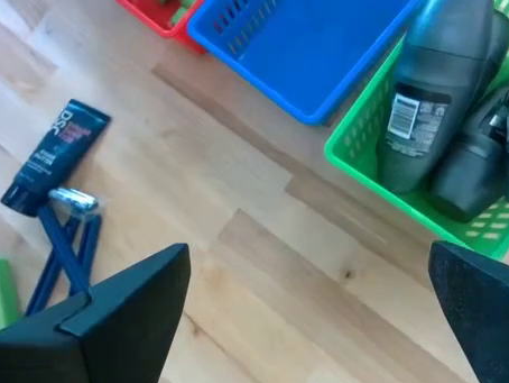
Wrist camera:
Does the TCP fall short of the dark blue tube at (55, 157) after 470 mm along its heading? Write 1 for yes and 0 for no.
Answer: 0
